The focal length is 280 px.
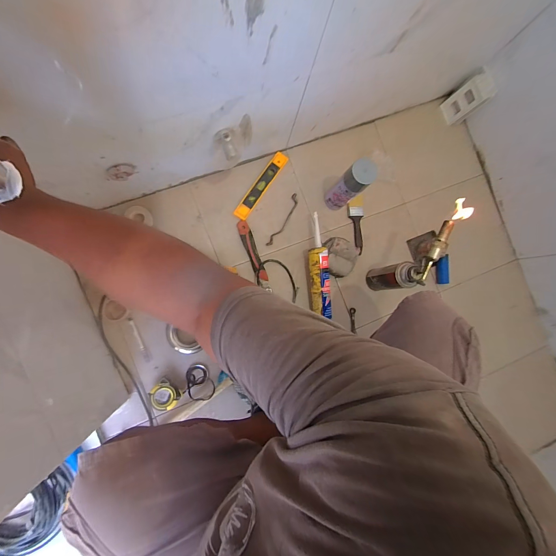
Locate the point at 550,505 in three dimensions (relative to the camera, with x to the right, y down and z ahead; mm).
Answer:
(135, 112, 138)

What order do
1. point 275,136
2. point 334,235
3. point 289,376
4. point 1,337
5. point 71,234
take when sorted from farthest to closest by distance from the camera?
point 334,235 → point 275,136 → point 1,337 → point 71,234 → point 289,376

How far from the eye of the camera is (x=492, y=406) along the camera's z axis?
107.2 cm

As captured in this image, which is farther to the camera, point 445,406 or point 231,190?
point 231,190

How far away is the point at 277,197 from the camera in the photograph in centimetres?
81.5

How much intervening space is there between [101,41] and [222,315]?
369 mm

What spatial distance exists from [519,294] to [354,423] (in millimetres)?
1089

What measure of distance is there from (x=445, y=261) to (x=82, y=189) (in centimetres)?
97.5

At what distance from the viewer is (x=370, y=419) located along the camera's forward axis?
0.16 meters

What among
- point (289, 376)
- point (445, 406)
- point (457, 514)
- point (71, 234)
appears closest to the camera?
point (457, 514)

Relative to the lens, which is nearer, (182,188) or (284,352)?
(284,352)

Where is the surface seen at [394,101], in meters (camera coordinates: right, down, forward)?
(0.332, -0.504, 0.816)

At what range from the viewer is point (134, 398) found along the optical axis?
2.437 feet

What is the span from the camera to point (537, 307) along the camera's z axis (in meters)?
0.93

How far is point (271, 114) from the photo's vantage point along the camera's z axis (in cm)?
64.1

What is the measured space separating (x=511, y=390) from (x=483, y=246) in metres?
0.56

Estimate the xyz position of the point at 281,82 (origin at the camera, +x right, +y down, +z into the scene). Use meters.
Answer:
(0.007, -0.377, 0.553)

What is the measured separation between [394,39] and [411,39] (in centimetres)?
4.1

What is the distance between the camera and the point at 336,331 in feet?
0.78

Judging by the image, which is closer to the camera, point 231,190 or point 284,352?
point 284,352

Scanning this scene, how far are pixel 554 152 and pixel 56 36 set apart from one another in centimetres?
97.6

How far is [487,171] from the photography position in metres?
0.95

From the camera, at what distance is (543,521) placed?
0.13 metres
